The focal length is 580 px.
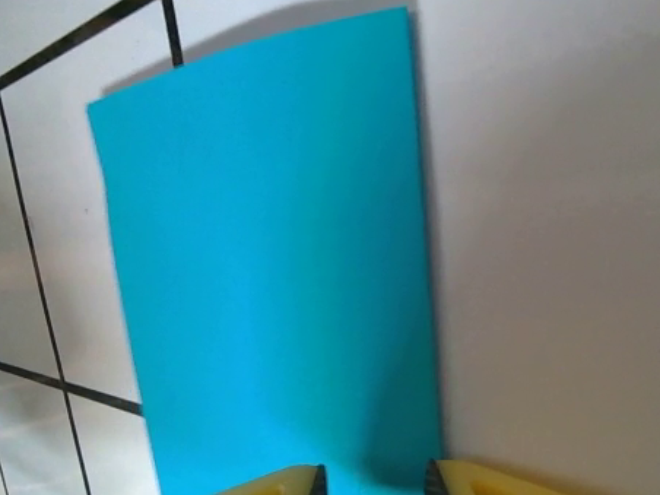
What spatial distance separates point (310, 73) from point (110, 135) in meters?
0.07

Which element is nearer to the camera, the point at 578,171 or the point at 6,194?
the point at 578,171

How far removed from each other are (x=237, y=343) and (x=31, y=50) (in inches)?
4.32

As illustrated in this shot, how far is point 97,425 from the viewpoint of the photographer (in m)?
0.19

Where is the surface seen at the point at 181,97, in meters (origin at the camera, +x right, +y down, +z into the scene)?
(-0.029, -0.030, 0.119)

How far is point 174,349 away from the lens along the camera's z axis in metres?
0.14

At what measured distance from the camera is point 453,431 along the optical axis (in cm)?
9.1

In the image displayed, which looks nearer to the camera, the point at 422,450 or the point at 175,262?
the point at 422,450

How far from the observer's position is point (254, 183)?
10.9cm

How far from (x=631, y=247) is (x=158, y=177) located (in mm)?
98

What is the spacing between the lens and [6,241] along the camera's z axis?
0.694 ft

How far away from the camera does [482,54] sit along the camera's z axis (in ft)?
0.25

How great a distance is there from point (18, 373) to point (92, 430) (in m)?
0.06

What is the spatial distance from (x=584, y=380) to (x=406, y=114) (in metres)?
0.04

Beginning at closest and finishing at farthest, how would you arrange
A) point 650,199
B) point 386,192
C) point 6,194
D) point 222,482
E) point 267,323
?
1. point 650,199
2. point 386,192
3. point 267,323
4. point 222,482
5. point 6,194

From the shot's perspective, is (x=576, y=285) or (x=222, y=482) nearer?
(x=576, y=285)

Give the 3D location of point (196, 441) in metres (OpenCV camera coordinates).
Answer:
(-0.033, 0.048, 0.141)

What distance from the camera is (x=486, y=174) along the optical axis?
0.08 metres

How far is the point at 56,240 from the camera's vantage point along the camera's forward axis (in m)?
0.18

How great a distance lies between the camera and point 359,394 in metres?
0.10

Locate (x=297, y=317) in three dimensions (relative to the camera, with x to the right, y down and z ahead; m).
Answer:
(-0.006, 0.013, 0.107)

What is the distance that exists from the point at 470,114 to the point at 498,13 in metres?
0.01

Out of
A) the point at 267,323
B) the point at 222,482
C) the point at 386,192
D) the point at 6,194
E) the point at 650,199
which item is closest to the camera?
the point at 650,199
